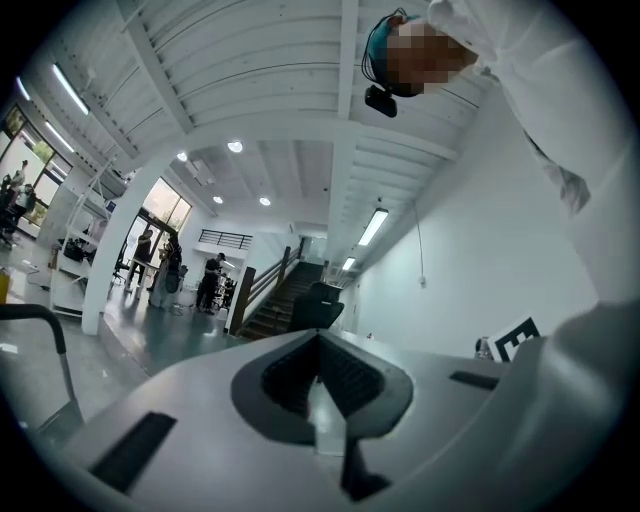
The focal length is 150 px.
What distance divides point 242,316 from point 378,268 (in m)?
2.985

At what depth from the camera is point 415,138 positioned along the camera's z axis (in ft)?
3.419

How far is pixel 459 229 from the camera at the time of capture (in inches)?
42.83

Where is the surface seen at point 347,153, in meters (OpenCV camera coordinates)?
(0.286, -1.079, 1.383)

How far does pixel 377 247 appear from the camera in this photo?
3.658 metres

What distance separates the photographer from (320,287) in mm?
1275

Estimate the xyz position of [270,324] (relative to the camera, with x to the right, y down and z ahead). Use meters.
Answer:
(-0.971, 1.333, 2.727)

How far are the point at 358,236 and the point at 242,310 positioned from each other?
2.838 m

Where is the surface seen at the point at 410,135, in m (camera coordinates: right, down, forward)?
(0.826, -1.110, 1.035)

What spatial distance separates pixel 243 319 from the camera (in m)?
2.560

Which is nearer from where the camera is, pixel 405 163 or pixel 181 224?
pixel 405 163

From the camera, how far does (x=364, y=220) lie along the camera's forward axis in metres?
2.783

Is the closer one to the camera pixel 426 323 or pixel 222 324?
pixel 426 323

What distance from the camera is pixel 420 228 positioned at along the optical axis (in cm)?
180.5

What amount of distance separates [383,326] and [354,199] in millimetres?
2230

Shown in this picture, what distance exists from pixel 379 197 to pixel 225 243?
6.142 meters

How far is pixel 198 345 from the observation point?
138.1cm

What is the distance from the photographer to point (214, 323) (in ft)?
8.450

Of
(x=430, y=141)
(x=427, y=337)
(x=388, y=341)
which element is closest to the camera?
(x=430, y=141)

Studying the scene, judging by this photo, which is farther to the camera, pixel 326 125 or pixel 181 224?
pixel 181 224

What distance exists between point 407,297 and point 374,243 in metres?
1.909

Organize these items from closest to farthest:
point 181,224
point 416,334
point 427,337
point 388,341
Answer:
point 427,337 → point 416,334 → point 388,341 → point 181,224

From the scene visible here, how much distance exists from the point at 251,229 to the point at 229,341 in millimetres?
4894
